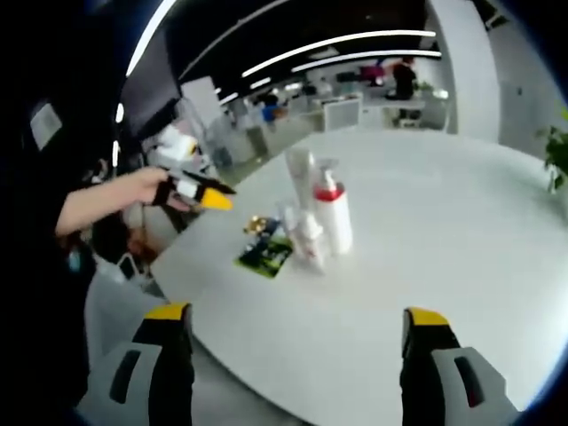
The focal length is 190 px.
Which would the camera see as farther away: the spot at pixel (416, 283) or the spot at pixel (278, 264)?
The spot at pixel (278, 264)

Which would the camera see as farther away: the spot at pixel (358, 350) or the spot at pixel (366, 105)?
The spot at pixel (366, 105)

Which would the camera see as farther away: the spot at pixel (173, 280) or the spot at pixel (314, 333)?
The spot at pixel (173, 280)

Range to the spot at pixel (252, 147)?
~344.0 cm

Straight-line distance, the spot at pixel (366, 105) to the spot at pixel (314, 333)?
~256.6 cm

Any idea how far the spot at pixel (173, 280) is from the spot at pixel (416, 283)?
~52.6 cm

